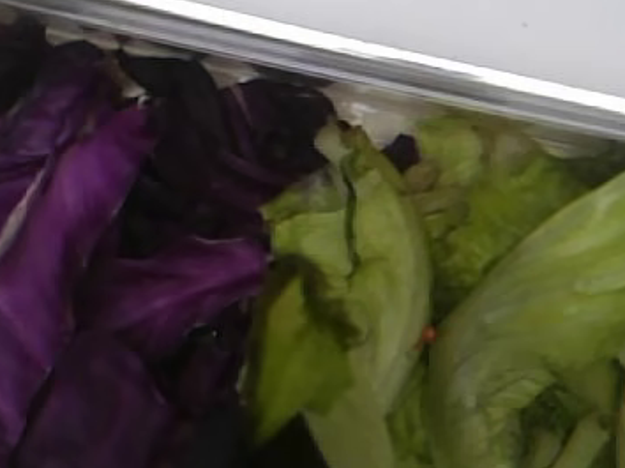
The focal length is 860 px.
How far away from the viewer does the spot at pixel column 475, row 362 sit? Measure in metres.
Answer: 0.185 metres
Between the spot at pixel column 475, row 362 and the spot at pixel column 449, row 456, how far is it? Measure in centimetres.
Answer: 2.5 centimetres
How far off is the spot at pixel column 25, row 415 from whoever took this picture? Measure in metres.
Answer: 0.192 metres
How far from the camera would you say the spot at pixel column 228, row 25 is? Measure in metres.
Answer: 0.199 metres
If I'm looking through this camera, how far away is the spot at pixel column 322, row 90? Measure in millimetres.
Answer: 205 millimetres
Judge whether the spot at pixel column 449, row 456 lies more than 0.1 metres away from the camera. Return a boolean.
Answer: True
